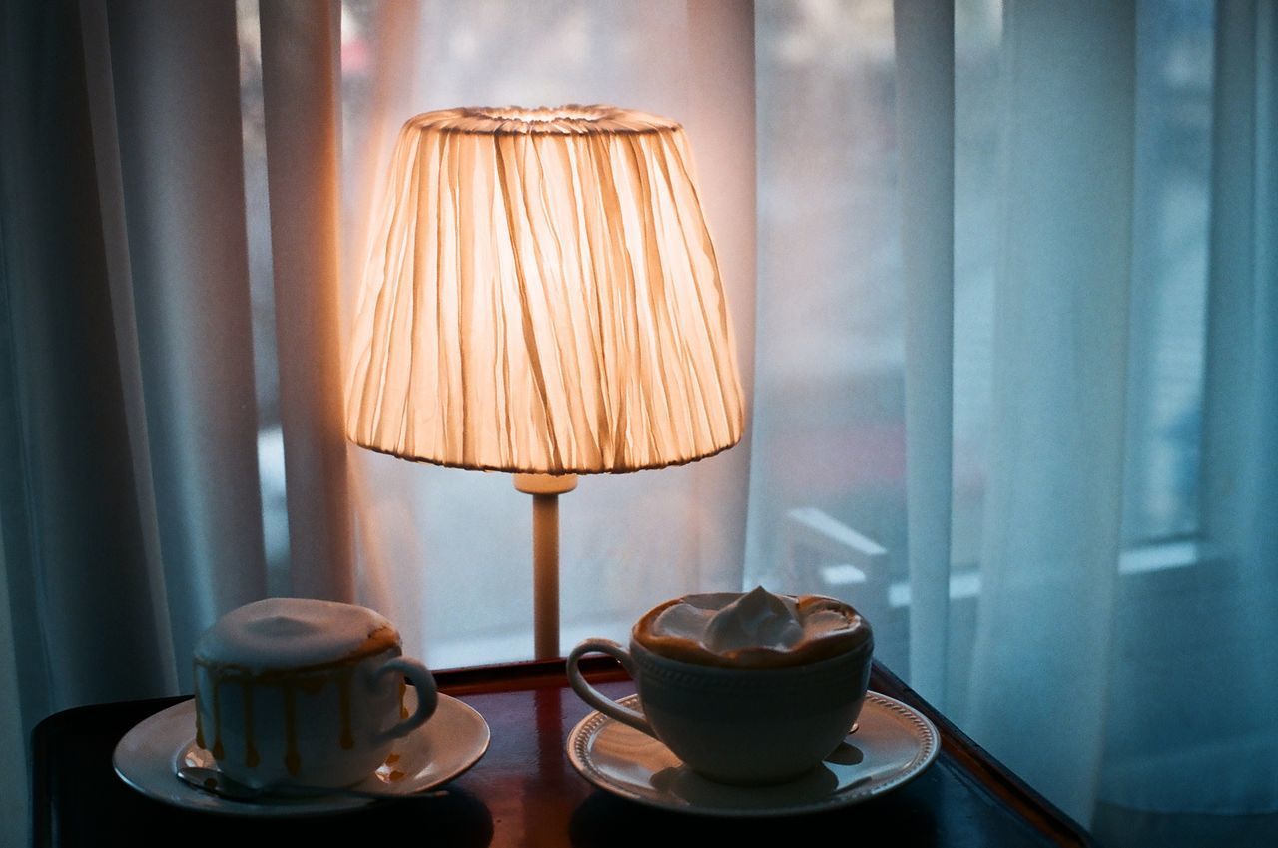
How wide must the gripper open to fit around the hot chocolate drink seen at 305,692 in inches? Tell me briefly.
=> Around 3.7 inches, I'd say.
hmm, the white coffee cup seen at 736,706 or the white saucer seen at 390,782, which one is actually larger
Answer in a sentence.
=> The white saucer is larger.
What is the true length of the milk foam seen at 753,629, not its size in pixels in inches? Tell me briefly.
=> About 3.8 inches, I think.
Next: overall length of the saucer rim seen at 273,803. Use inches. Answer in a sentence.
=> My estimate is 6.0 inches.
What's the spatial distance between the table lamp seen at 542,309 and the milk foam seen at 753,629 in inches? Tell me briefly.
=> Roughly 7.2 inches.
